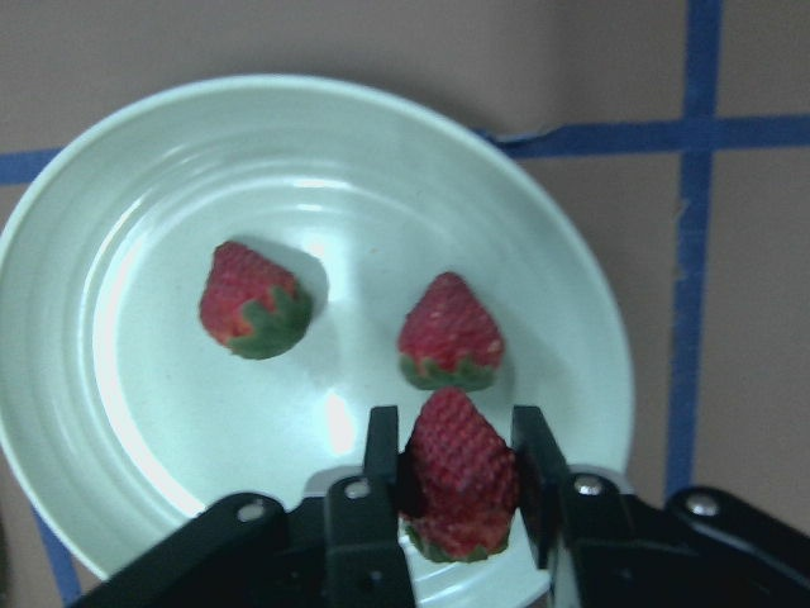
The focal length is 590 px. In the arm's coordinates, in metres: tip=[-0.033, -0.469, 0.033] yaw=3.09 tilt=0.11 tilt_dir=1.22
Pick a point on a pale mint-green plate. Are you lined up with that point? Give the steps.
Pale mint-green plate: pixel (133, 421)
Where the gripper would land: (458, 445)
Offset right in the picture ≈ -0.112 m
Offset up in the picture ≈ -0.014 m, ignoring height (the point only appears above the landing spot because of the viewpoint)
Picture right, in the arm's axes = (cos(yaw), sin(yaw)) = (cos(3.09), sin(3.09)) = (-0.999, 0.052)
Picture up, in the arm's axes = (-sin(yaw), cos(yaw)) = (-0.052, -0.999)
Move = offset right × picture right + offset up × picture up = -0.112 × (-0.999, 0.052) + (-0.014) × (-0.052, -0.999) = (0.113, 0.008) m
New position = tip + move = (-0.033, -0.469) + (0.113, 0.008) = (0.080, -0.461) m
Distance to move = √(0.113² + 0.008²) = 0.113 m
Lined up (within 0.02 m)? 0.113 ≥ 0.02, so no
